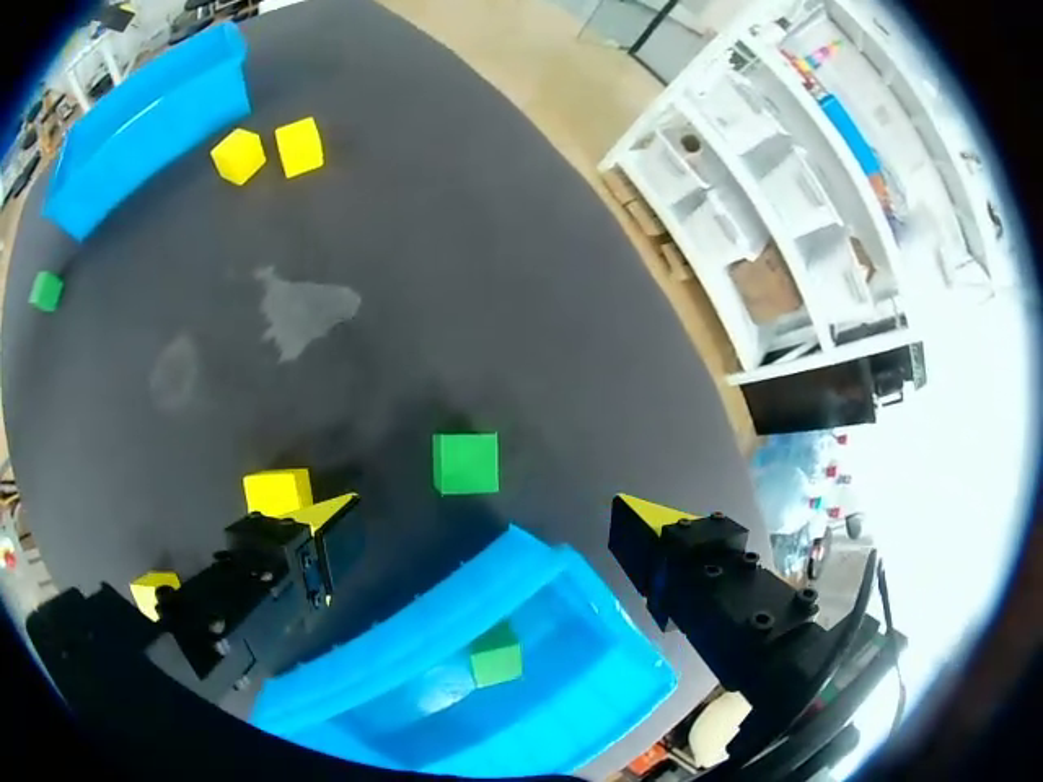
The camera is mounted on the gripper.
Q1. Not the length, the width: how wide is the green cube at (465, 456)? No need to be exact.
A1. The real-world width of the green cube at (465, 456) is close to 3 centimeters.

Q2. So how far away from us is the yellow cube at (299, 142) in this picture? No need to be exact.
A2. The distance from the camera to the yellow cube at (299, 142) is 16 centimeters.

